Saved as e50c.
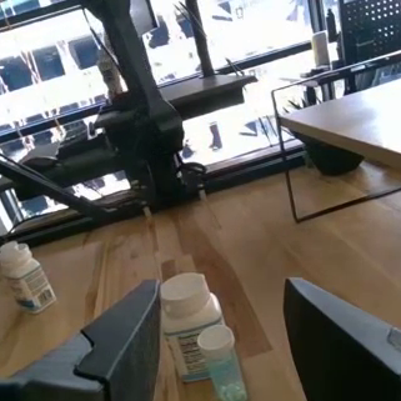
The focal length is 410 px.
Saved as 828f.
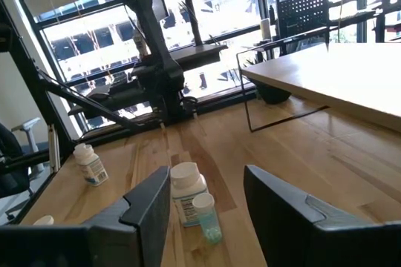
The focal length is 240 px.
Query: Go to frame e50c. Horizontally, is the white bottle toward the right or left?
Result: Left
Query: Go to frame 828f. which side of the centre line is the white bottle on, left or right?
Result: Left
